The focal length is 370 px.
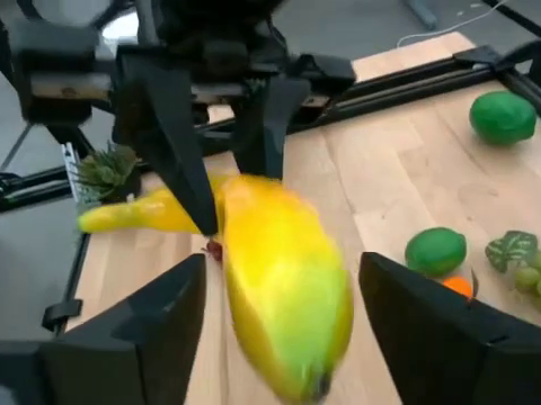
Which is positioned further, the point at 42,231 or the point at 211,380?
the point at 42,231

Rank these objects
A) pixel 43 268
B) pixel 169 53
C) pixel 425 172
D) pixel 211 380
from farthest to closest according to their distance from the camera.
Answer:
pixel 43 268 > pixel 425 172 > pixel 211 380 > pixel 169 53

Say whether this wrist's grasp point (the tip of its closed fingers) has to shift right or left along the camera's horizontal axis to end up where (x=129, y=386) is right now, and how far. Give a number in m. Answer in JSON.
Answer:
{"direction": "left", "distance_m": 0.025}

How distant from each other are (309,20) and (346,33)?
436mm

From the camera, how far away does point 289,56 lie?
0.704ft

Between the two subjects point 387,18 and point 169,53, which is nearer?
point 169,53

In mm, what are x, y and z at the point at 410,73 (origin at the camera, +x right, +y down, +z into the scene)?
(246, -228, 659)

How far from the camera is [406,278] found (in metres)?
0.09

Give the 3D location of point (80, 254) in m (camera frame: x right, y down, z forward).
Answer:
(-0.310, 0.085, 0.571)

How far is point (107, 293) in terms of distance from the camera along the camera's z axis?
508mm

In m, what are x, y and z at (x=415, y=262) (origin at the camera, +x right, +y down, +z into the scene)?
(0.156, 0.065, 0.404)

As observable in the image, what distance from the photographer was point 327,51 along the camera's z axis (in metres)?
2.49

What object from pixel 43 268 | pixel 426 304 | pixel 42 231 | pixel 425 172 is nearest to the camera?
pixel 426 304

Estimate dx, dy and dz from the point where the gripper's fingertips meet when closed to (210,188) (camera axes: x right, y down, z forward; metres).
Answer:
(-0.032, -0.026, 0.063)

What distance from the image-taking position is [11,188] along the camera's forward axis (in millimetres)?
701

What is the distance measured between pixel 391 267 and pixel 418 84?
631mm

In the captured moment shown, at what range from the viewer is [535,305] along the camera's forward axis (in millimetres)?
380

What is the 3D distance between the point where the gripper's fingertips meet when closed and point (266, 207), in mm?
27

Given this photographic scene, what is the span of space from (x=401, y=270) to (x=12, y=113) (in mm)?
3749

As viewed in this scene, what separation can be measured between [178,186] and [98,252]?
1.530ft

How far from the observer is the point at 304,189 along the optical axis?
1.828 ft

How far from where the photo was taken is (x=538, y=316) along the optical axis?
374 mm

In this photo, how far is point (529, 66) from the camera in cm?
62.0

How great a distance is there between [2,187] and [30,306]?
3.876 feet

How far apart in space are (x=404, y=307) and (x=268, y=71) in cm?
15.9

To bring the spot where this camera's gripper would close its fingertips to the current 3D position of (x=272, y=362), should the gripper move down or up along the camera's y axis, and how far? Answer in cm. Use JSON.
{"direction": "down", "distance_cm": 2.1}

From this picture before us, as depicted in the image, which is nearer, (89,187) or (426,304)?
(426,304)
